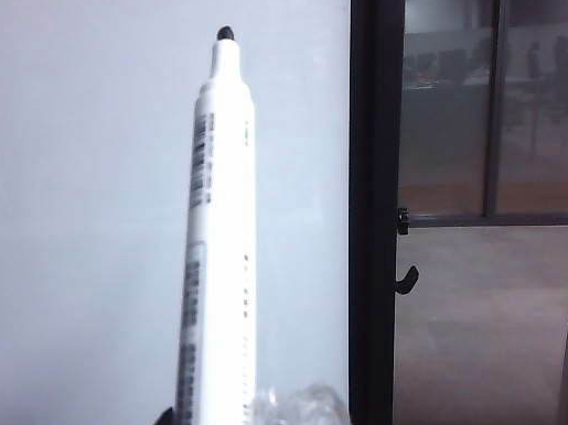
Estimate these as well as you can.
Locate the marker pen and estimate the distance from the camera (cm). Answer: [215, 282], 10 cm
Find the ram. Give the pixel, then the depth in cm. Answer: Not visible.
